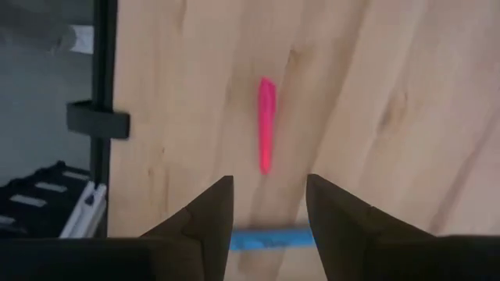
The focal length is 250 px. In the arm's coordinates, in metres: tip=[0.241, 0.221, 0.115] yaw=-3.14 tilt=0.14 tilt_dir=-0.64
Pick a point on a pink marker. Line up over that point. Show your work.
Pink marker: at (266, 124)
Where the gripper would land: (274, 126)
Gap right in the image ≈ -0.007 m
Gap up in the image ≈ 0.001 m
Image right, in the arm's axes = (cos(yaw), sin(yaw)) = (cos(-3.14), sin(-3.14)) = (-1.000, -0.002)
Image up, in the arm's axes = (-sin(yaw), cos(yaw)) = (0.002, -1.000)
Move = gap right · image right + gap up · image up = -0.007 · (-1.000, -0.002) + 0.001 · (0.002, -1.000) = (0.007, -0.001) m
Target = tip + move = (0.241, 0.221) + (0.007, -0.001) = (0.248, 0.220) m
Distance to move = √(0.007² + (-0.001)²) = 0.007 m
Lined up before moving (within 0.02 m)? 0.007 < 0.02, so yes
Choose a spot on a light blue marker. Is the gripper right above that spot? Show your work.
Light blue marker: at (269, 236)
Where the gripper would land: (274, 126)
Gap right in the image ≈ -0.001 m
Gap up in the image ≈ -0.111 m
Image right, in the arm's axes = (cos(yaw), sin(yaw)) = (cos(-3.14), sin(-3.14)) = (-1.000, -0.002)
Image up, in the arm's axes = (-sin(yaw), cos(yaw)) = (0.002, -1.000)
Move = gap right · image right + gap up · image up = -0.001 · (-1.000, -0.002) + (-0.111) · (0.002, -1.000) = (0.001, 0.111) m
Target = tip + move = (0.241, 0.221) + (0.001, 0.111) = (0.242, 0.332) m
Distance to move = √(0.001² + 0.111²) = 0.111 m
Lined up (within 0.02 m)? 0.111 ≥ 0.02, so no
